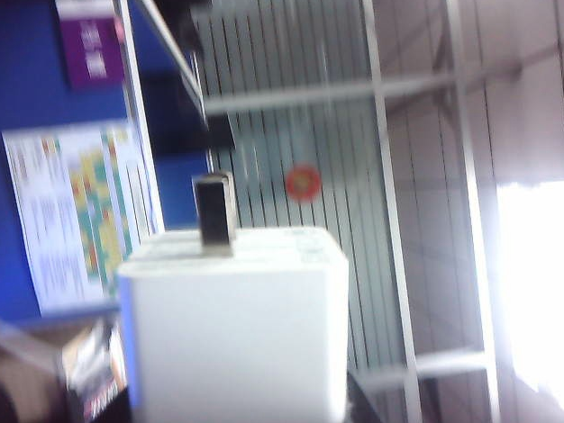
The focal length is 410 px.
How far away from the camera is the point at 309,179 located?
5.663 feet

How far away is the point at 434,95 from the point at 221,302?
211.3cm

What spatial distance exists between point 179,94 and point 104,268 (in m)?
0.513

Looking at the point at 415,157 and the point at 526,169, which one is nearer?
the point at 526,169

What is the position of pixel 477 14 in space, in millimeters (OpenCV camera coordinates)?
(999, -1004, 2082)

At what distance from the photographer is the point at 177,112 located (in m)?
1.156

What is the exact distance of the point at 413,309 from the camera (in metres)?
2.917

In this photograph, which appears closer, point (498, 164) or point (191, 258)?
point (191, 258)

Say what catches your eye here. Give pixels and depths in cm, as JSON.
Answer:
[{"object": "white charger block", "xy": [234, 327], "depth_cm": 8.5}]

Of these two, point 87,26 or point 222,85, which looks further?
point 222,85

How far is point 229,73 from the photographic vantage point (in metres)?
1.710

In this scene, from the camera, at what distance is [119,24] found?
622 mm

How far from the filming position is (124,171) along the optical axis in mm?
632

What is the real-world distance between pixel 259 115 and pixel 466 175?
91.0cm

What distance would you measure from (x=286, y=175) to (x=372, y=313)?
68.1cm

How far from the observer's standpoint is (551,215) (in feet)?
5.460

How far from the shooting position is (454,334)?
7.953 ft

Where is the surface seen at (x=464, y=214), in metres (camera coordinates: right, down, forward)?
(0.786, 0.014, 1.758)
